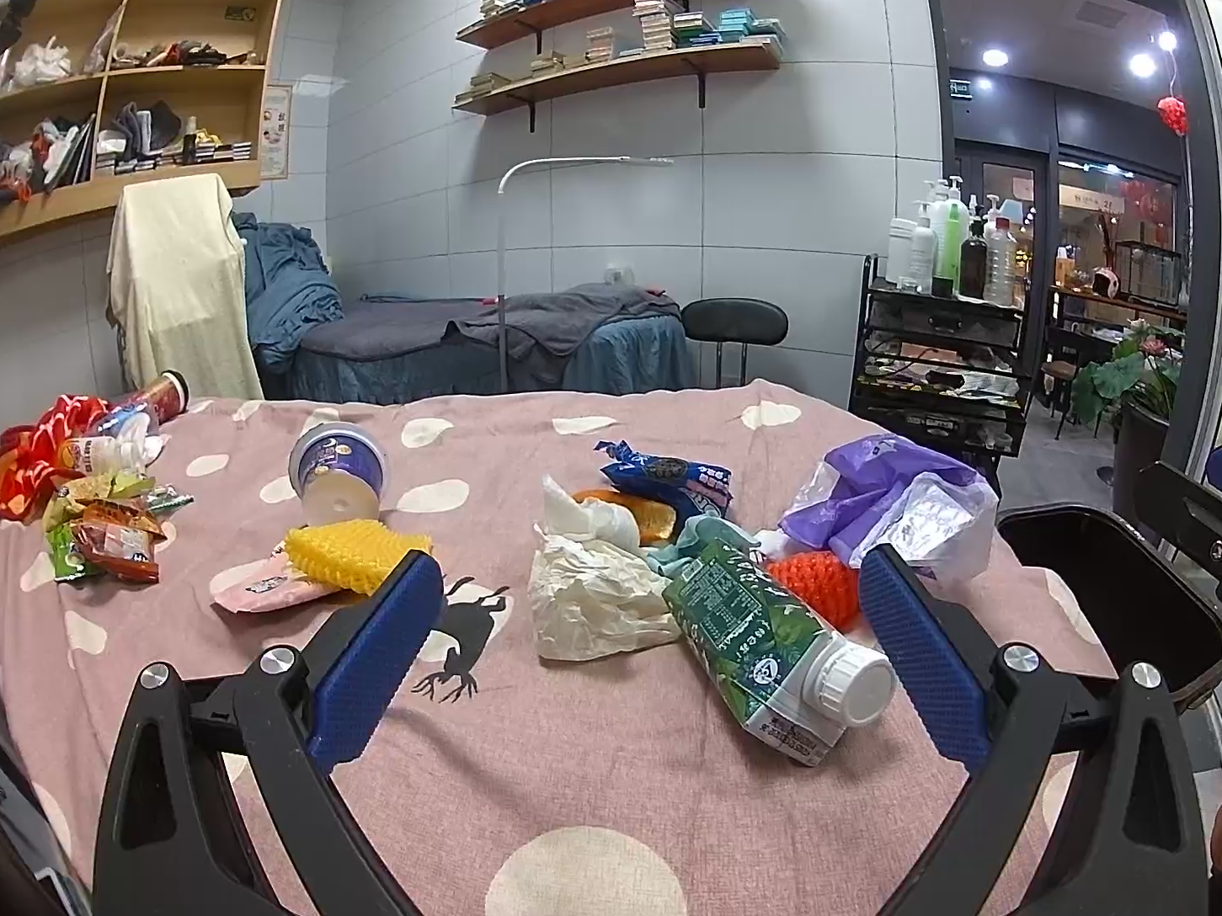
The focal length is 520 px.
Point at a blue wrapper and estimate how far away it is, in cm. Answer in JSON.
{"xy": [690, 487], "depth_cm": 36.8}
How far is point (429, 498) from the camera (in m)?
0.42
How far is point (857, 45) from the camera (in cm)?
115.3
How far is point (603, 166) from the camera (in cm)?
164.1
